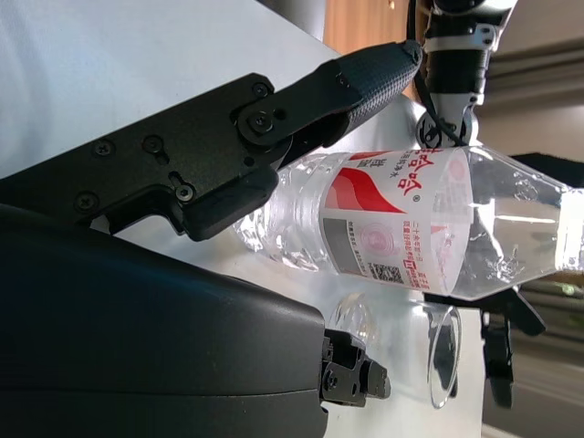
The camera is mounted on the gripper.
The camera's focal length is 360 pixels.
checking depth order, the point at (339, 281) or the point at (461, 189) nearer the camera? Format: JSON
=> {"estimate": "point at (461, 189)"}
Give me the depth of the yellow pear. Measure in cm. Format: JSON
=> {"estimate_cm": null}
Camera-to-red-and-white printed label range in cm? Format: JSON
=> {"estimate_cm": 14.4}
